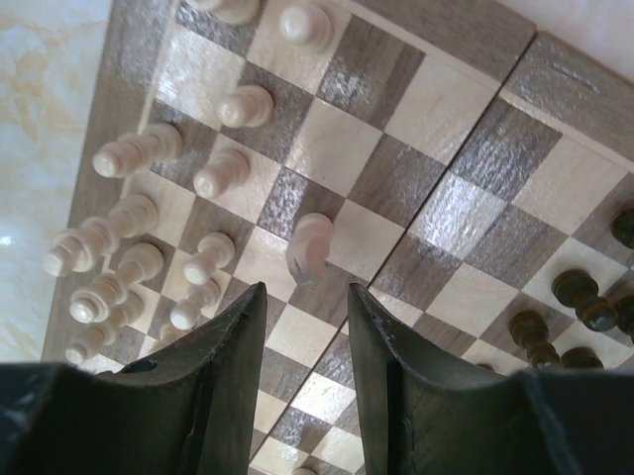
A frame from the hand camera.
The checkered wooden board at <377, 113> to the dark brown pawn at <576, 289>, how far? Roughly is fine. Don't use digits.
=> eleven centimetres
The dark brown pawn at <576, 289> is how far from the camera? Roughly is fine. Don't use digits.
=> sixteen centimetres
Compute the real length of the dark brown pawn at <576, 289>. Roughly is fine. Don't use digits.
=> three centimetres
